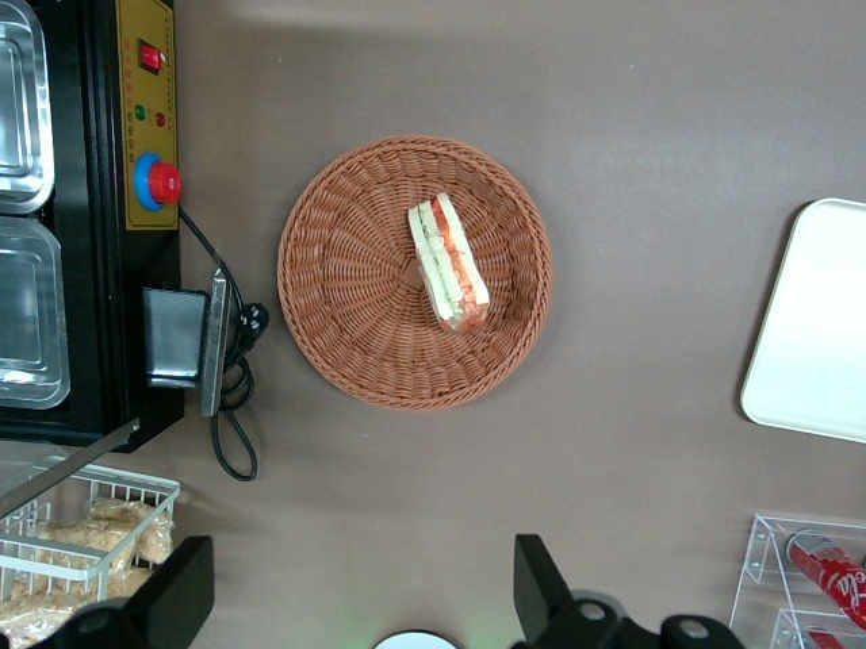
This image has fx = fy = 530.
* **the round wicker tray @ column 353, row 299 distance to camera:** 602 mm
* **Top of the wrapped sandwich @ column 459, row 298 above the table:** 127 mm
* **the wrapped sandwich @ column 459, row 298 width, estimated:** 52 mm
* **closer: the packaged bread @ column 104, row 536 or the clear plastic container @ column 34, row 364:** the clear plastic container
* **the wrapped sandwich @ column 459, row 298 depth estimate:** 485 mm
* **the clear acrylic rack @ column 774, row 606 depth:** 665 mm
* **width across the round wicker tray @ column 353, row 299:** 289 mm
